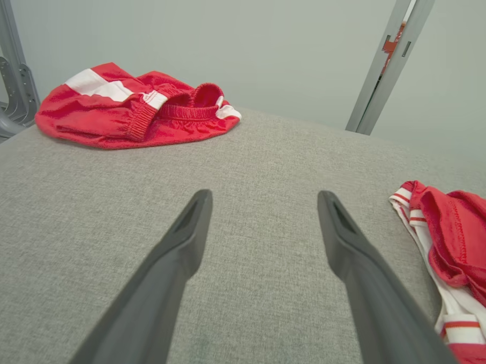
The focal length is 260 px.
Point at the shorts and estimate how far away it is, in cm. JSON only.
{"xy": [140, 113], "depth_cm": 28.2}
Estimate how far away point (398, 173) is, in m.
0.337
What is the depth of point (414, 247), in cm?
23.5
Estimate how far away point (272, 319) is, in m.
0.170
